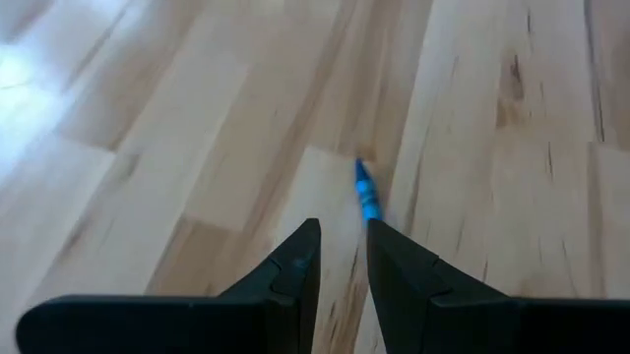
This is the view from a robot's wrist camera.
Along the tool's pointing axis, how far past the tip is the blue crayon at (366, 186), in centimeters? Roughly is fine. About 4 centimeters
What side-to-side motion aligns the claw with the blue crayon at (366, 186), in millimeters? 12 millimeters right
